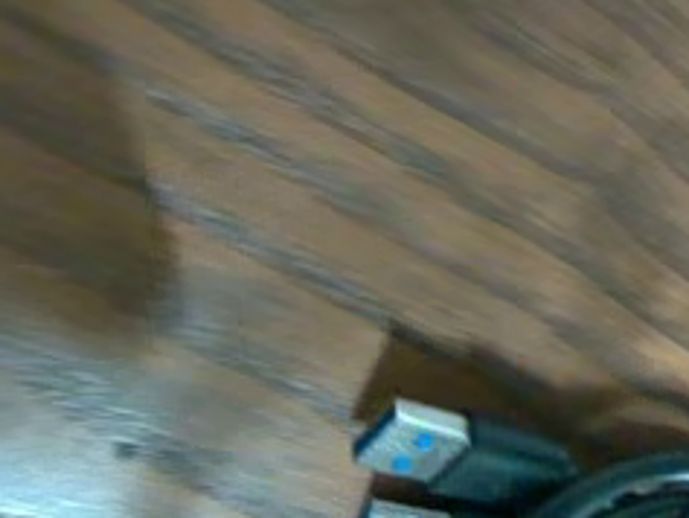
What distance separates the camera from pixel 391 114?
0.424 feet

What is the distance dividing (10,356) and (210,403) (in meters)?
0.03

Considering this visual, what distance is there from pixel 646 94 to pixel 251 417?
0.07 m

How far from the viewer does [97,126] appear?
0.12 m

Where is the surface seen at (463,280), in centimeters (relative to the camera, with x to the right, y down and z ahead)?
(1.8, 0.3, 13.7)

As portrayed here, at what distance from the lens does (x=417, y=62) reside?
0.13 meters

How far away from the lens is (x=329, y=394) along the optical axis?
13.7 cm

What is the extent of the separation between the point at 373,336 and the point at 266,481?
2.6cm

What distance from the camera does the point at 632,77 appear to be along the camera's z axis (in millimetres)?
137

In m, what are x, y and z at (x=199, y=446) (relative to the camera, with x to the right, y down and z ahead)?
(-0.019, 0.026, 0.134)

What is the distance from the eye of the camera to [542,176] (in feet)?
0.45

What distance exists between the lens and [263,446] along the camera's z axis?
136mm

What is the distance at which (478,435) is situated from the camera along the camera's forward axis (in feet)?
0.45

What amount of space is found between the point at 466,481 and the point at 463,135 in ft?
0.17

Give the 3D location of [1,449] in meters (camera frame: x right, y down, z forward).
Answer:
(-0.042, 0.024, 0.127)

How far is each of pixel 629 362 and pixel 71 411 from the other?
0.08 m

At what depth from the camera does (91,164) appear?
122mm

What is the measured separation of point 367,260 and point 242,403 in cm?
2.6
